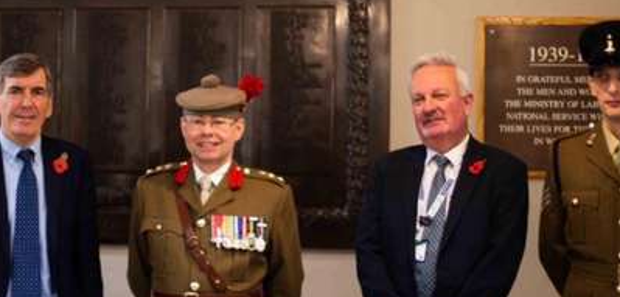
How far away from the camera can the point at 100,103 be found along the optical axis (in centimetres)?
426

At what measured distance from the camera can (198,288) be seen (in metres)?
2.72

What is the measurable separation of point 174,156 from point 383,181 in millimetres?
1555

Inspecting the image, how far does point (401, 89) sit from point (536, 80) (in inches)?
22.0

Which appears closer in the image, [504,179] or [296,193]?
[504,179]

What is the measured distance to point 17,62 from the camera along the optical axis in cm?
277

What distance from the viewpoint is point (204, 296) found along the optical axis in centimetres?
270

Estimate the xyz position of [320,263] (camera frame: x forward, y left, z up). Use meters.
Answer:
(4.23, -0.05, -0.49)

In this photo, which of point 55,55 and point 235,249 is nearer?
point 235,249

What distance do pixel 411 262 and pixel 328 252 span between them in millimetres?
1491

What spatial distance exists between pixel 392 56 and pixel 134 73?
111cm

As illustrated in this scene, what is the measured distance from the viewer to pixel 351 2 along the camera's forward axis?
166 inches

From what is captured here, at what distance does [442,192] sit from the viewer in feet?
9.25

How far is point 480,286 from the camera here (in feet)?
8.82

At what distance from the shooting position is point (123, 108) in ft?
13.9

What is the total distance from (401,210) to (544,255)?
2.10 feet

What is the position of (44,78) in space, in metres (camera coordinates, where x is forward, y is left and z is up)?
(2.81, 0.76, 0.20)

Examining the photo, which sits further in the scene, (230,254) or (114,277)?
(114,277)

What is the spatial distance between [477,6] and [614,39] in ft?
4.31

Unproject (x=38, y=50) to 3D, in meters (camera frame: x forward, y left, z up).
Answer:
(4.29, 1.19, 0.43)

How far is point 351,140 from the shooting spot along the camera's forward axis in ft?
13.7
